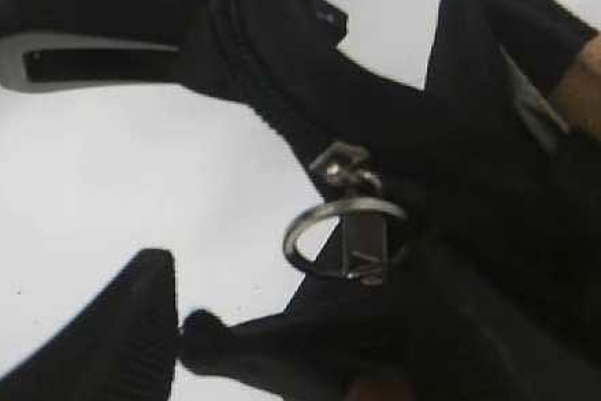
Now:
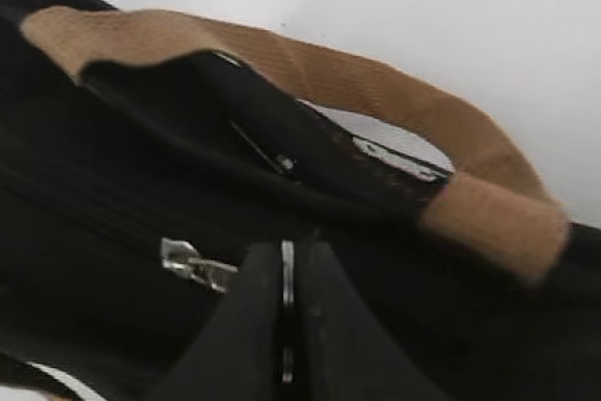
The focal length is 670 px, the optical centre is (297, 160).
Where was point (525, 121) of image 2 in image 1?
out of view
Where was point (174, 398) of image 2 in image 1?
on the gripper
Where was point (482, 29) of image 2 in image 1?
out of view
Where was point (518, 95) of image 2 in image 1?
out of view
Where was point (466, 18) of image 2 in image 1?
out of view
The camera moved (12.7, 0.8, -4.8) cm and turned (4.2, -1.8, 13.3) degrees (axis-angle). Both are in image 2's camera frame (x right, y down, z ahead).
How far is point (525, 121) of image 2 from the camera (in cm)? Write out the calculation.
Same point in image 1: out of view, so can't triangulate
Depth by eye ~ 31.9 cm
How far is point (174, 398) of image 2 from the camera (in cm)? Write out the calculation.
Same point in image 1: it moves with the camera, so can't triangulate
Depth by eye ~ 7.4 cm
